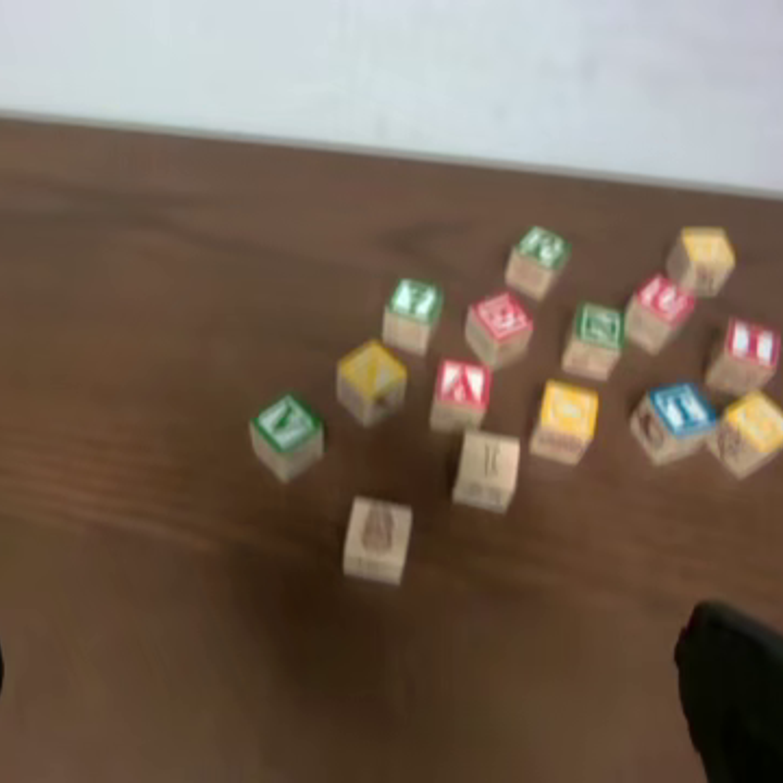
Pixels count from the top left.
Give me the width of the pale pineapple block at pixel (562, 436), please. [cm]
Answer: About 3.1 centimeters
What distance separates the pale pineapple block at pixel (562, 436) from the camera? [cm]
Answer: About 39.5 centimeters
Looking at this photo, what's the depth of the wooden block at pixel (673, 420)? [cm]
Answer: About 39.5 centimeters
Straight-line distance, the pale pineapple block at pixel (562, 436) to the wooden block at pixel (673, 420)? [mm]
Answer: About 63 millimeters
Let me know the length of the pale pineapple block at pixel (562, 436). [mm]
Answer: About 44 millimeters
